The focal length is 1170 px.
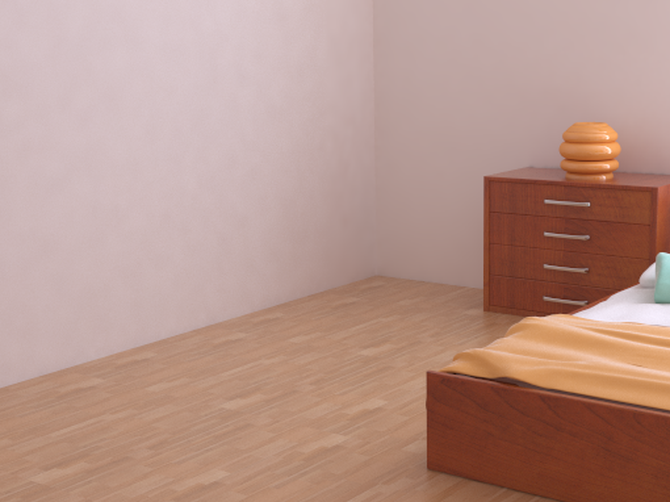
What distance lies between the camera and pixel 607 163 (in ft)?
16.4

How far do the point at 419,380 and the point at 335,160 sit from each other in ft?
5.92

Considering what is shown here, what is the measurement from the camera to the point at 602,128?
16.4ft

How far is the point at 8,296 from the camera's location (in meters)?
4.29

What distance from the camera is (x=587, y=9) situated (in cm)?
523

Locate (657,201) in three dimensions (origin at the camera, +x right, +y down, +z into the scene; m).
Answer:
(1.32, -0.20, 4.74)

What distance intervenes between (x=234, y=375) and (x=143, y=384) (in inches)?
13.4

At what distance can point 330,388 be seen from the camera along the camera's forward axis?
420 centimetres

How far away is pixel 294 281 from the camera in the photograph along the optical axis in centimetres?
563

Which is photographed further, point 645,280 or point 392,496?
point 645,280

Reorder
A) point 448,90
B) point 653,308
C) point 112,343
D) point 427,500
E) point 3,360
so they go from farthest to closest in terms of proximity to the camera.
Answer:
point 448,90, point 112,343, point 3,360, point 653,308, point 427,500

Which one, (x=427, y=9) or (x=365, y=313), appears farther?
(x=427, y=9)

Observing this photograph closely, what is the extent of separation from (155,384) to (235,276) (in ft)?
3.51

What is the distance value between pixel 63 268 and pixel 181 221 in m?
0.66

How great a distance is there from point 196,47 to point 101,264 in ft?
3.36

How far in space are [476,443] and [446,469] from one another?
142 millimetres

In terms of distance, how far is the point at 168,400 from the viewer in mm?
4109

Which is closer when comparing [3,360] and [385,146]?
[3,360]

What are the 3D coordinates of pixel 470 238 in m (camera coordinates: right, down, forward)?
(0.68, -0.06, 5.79)

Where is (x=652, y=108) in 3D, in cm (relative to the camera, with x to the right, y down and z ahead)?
(140, -63, 512)

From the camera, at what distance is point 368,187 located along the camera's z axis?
604 cm

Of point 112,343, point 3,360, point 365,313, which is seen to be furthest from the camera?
point 365,313

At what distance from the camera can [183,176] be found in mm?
4952
